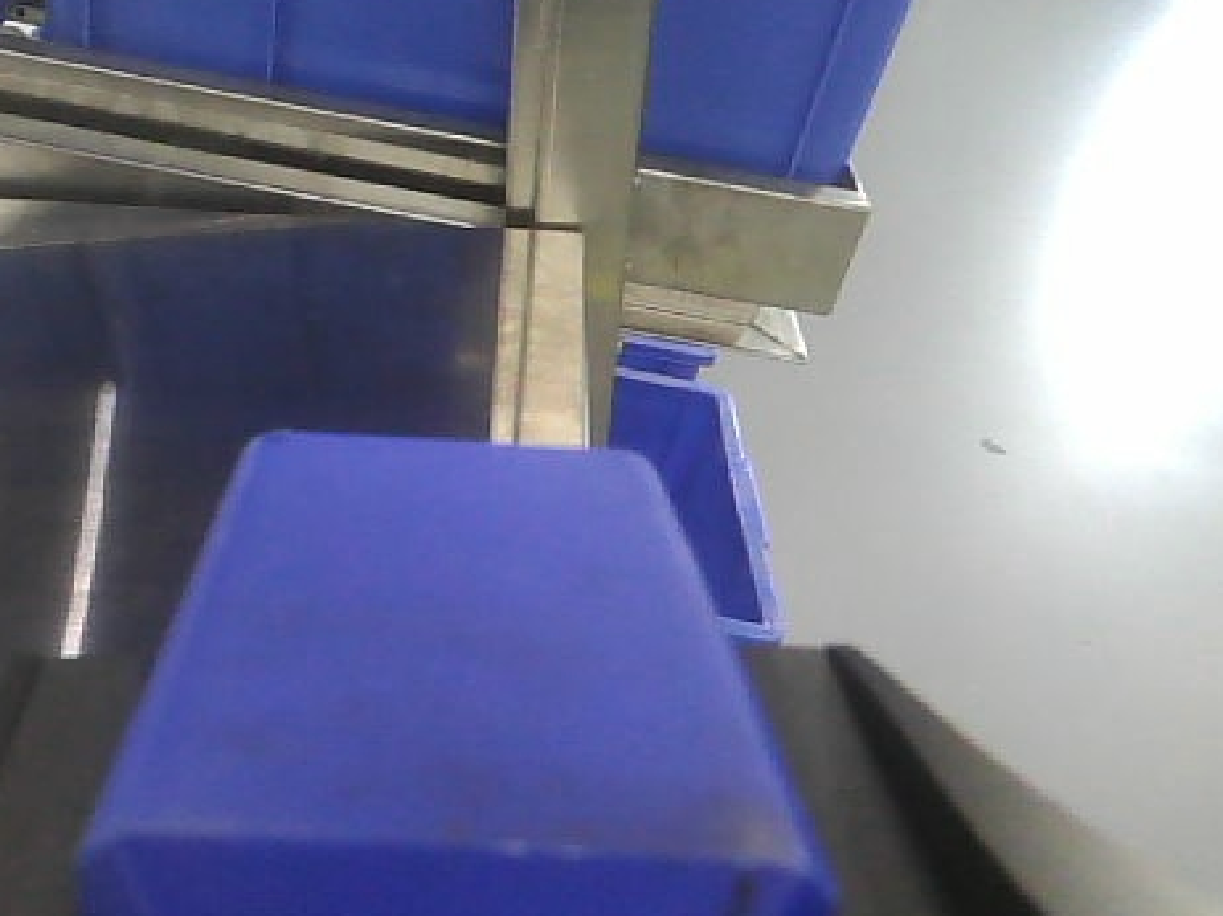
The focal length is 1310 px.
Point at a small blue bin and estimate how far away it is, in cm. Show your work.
Location: (448, 798)
Opposite edges: (123, 747), (774, 747)
Size in the image = 774 - 123 = 651 px
Actual size ~ 3.7 cm
Depth = focal length * actual size / size in the image = 1310 * 3.7 / 651 = 7.4 cm
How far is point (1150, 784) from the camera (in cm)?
130.3
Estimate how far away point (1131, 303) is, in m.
2.114
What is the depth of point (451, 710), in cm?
7.9
